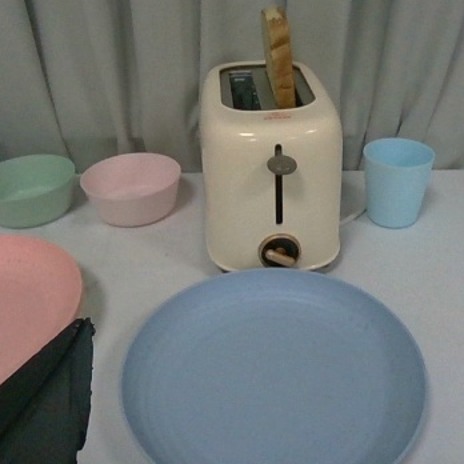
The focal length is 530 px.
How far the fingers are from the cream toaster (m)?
0.352 m
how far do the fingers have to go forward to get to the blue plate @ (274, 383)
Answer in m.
0.210 m
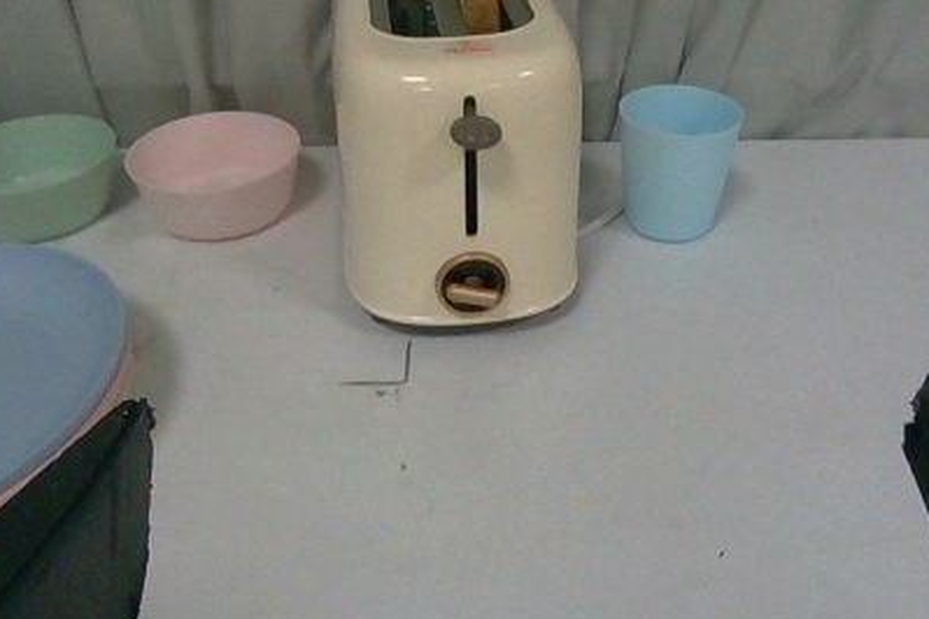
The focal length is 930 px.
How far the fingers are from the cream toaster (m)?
0.345 m
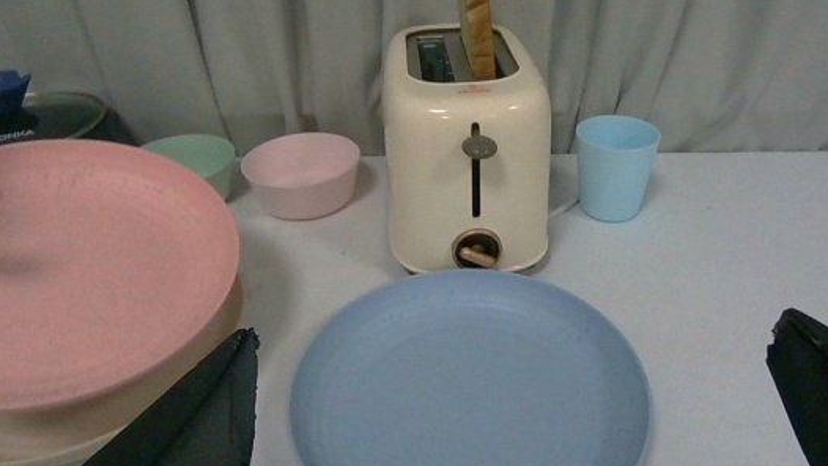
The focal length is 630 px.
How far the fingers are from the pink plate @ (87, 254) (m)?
0.437 m
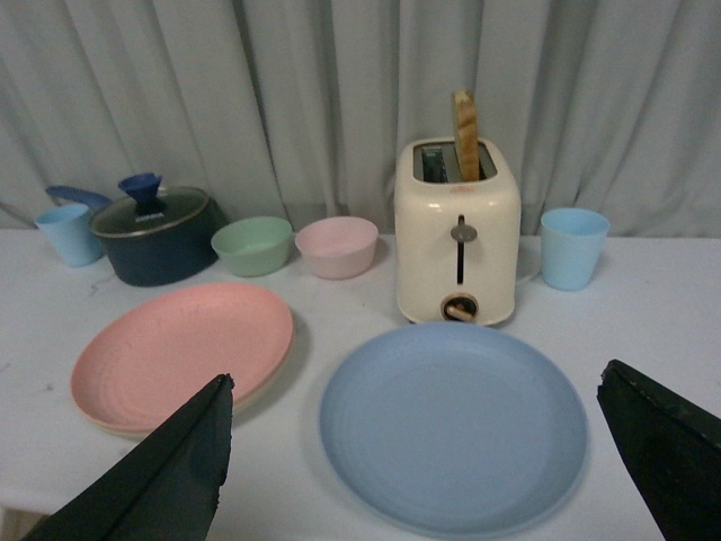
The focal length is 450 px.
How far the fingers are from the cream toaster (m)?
0.356 m
